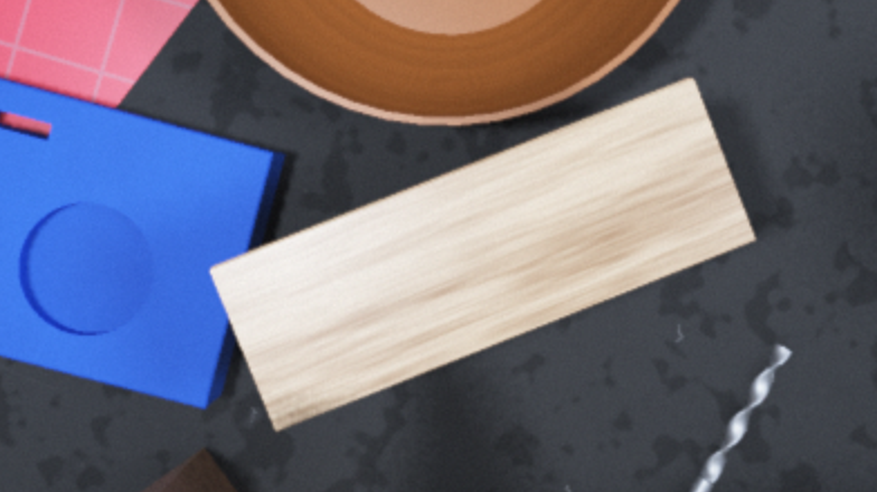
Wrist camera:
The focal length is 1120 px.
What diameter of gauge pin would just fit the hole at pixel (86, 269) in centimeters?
Around 3cm
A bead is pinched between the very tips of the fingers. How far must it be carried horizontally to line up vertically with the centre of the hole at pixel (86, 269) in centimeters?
Around 10cm
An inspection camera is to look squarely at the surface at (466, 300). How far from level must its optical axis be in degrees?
Around 90°
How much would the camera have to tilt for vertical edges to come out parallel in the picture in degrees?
Around 86°
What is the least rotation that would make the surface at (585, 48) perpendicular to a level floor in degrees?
Around 27°
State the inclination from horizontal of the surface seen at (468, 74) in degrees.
Around 55°
